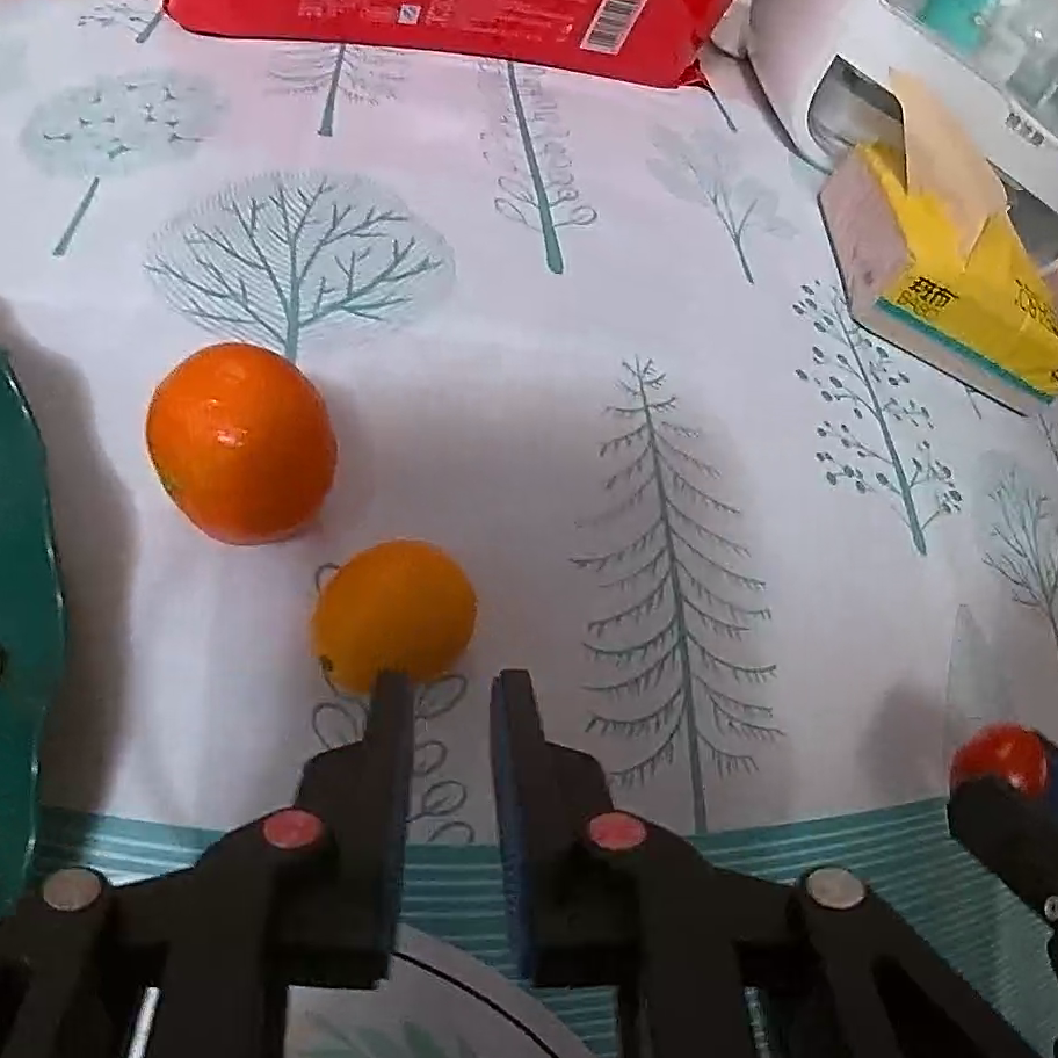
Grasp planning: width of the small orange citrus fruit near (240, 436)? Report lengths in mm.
~38 mm
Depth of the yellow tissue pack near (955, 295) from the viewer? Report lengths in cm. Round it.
~24 cm
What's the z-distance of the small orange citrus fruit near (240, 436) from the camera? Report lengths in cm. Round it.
~14 cm
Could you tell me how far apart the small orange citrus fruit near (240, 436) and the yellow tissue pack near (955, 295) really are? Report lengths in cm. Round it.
~29 cm
